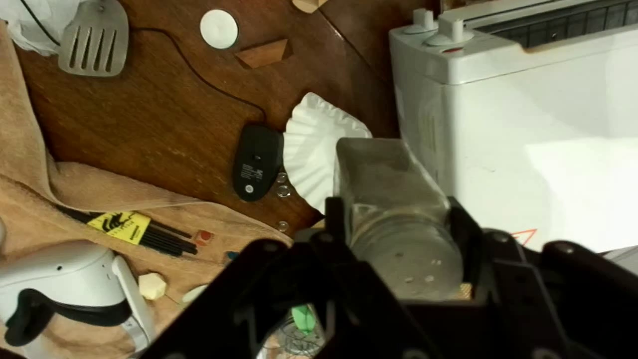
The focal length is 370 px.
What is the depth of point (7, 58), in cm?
42.0
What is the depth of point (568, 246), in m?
0.118
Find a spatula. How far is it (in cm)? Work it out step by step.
Position in the image: (93, 45)
Edges: (63, 35), (128, 39)
Span in the image = √((128 − 63)² + (39 − 35)²) = 65 px
True span ≈ 7.0 cm
Distance = focal length × true span ÷ span in the image = 370 × 7.0 ÷ 65 = 39.8 cm
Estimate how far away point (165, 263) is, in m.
0.560
